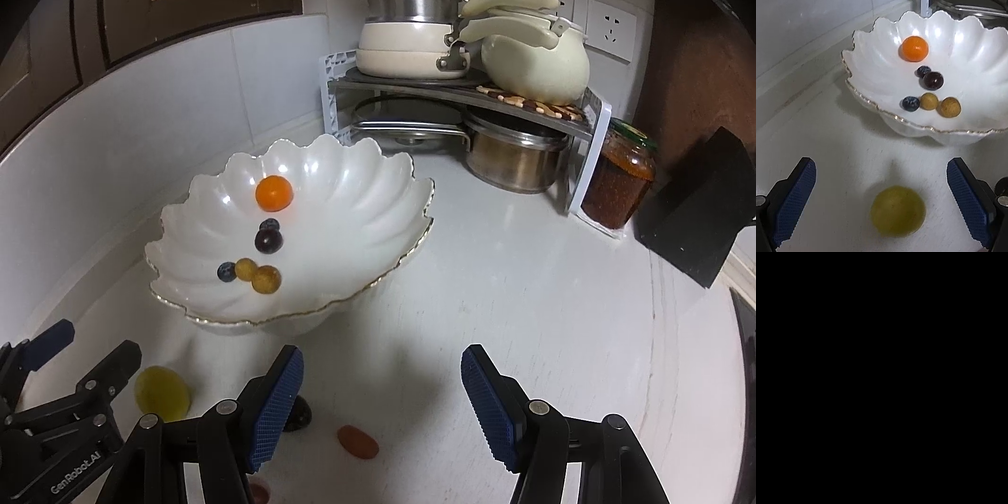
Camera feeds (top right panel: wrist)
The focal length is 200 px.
[request] In terms of distance from the camera, by what margin does the white scalloped bowl at x=982, y=67 exceed the green grape at x=897, y=211 (mm)? A rough figure will do. Leave out the unit.
[reply] 153
[request] In three-dimensional space, how far apart are point x=978, y=194 and the green grape at x=897, y=211 (mm)? A rough figure will do. Leave out the unit.
[reply] 85
[request] Figure out the depth difference between point x=848, y=15 and the closer point x=840, y=125
Give it in mm. A rough figure will do. Leave out the unit.
[reply] 67
[request] Could you figure out which of point x=929, y=123 and point x=953, y=71 is farther away?
[reply] point x=953, y=71
[request] Give me the direct distance from the white scalloped bowl at x=982, y=67 to point x=953, y=71. Give it in mm. A rough figure will do. Leave out the unit.
[reply] 57
[request] Camera-to-point x=761, y=168 range (mm)? A rough figure will do. Leave out the unit.
[reply] 223
[request] What's the depth to point x=978, y=194 (mm)? A rough figure will do. Leave out the unit.
[reply] 77
[request] Please tell me the depth of point x=1004, y=148 as seen from the camera. Give it in mm. A rough figure will do. Leave out the unit.
[reply] 217
